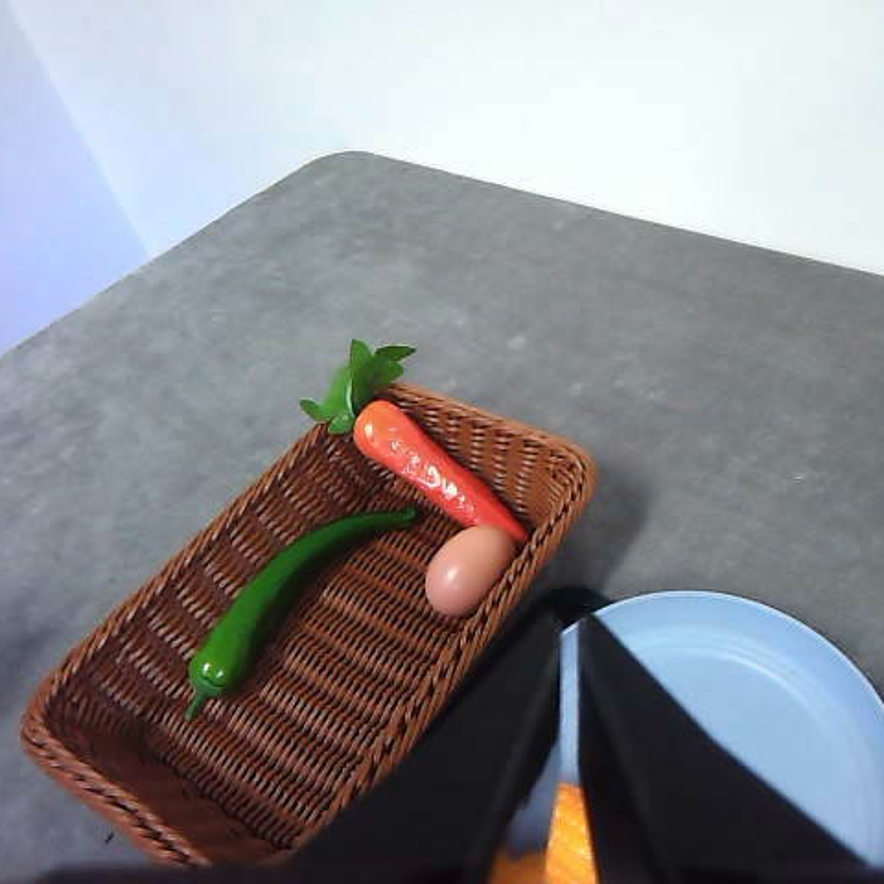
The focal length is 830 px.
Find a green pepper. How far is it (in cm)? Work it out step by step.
Position in the image: (277, 597)
Endpoints: (189, 681), (372, 512)
Size in pixels = √((372 - 189)² + (681 - 512)²) = 249 px
True size ≈ 14.2 cm
Distance = focal length × true size / size in pixels = 830 × 14.2 / 249 = 47.3 cm
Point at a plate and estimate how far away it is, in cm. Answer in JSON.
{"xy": [772, 721], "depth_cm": 42.6}
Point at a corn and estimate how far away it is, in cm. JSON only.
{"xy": [568, 859], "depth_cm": 36.5}
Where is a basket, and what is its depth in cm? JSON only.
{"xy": [129, 756], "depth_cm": 44.6}
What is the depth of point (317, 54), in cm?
92.2
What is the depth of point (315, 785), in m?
0.431
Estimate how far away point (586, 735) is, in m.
0.103
